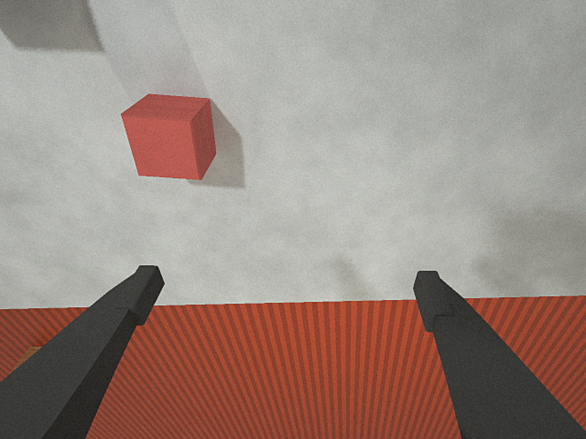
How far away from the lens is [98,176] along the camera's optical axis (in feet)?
0.866

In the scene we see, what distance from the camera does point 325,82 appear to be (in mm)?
208

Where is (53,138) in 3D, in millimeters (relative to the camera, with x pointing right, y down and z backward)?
(-174, -59, -247)

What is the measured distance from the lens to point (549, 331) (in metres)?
1.536

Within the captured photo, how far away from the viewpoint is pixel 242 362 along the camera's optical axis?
1.876 metres

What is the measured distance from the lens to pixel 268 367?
1.891 meters

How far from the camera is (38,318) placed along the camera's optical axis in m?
1.718

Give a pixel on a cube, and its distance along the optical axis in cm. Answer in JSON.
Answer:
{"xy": [170, 135], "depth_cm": 19.4}

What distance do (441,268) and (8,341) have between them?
239.4cm

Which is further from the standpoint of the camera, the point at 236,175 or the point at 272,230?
the point at 272,230

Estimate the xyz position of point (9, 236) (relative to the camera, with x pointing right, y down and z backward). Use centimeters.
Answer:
(-25.8, 1.5, -31.2)

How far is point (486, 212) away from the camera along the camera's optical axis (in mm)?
259

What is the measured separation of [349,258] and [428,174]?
0.105m

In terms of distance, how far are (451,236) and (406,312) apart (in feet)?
4.486

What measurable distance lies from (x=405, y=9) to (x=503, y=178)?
143mm

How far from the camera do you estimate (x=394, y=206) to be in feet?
0.859
